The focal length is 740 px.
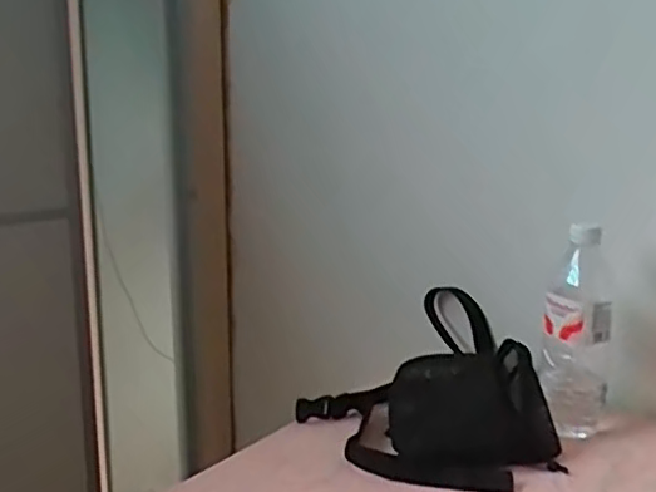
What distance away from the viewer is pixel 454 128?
1443mm

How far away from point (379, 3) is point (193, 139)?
1.383 ft

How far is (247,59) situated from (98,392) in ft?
2.155

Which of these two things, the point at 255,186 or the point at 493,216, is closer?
the point at 255,186

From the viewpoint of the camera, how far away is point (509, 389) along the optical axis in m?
0.747

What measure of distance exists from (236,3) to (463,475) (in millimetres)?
784

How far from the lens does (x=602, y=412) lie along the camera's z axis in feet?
2.586

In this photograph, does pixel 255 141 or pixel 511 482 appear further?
pixel 255 141

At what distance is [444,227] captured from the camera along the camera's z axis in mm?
1672

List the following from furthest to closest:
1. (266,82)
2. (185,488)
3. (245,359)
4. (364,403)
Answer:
(245,359)
(266,82)
(364,403)
(185,488)

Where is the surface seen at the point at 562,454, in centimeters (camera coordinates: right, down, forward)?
(23.2, 20.7, 72.3)

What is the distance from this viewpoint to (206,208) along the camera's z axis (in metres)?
1.309

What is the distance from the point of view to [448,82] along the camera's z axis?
54.98 inches

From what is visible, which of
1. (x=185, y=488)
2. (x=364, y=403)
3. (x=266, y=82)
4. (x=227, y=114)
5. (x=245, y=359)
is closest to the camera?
(x=185, y=488)

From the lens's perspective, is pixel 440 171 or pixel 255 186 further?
pixel 440 171

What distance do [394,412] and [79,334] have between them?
0.707 metres

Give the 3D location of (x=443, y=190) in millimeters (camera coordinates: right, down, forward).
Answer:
(248, -120, 1578)

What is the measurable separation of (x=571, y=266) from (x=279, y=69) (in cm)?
72.3

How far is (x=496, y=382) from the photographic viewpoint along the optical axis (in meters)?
0.769

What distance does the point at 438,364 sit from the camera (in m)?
0.862

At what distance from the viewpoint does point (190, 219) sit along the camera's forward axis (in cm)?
136.0

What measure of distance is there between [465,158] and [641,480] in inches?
34.87

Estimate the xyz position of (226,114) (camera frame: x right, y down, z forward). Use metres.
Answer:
(-0.158, -0.204, 1.154)
